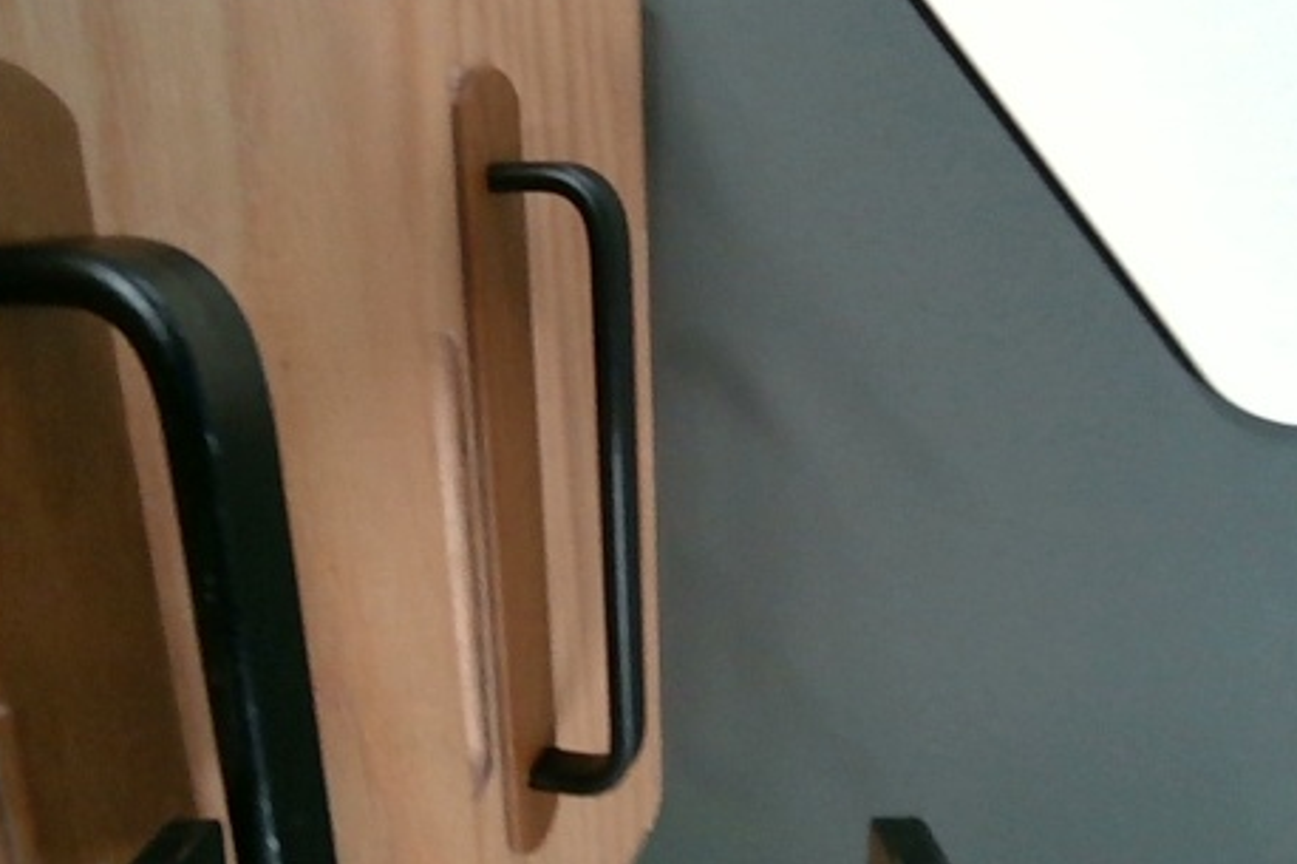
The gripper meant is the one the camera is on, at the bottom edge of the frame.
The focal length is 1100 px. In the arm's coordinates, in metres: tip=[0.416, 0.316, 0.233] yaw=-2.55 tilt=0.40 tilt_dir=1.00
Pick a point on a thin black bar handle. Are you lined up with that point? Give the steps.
Thin black bar handle: at (564, 771)
Where the gripper would land: (841, 419)
Error right in the picture ~ -0.051 m
Error up in the picture ~ -0.073 m
Picture right, in the arm's axes = (cos(yaw), sin(yaw)) = (cos(-2.55), sin(-2.55)) = (-0.830, -0.558)
Picture up, in the arm's axes = (-sin(yaw), cos(yaw)) = (0.558, -0.830)
Move = error right * picture right + error up * picture up = -0.051 * (-0.830, -0.558) + (-0.073) * (0.558, -0.830) = (0.002, 0.089) m
Target = tip + move = (0.416, 0.316) + (0.002, 0.089) = (0.418, 0.405) m
Length of the move = sqrt(0.002**2 + 0.089**2) = 0.089 m
Lined up (within 0.02 m)? 0.089 >= 0.02, so no
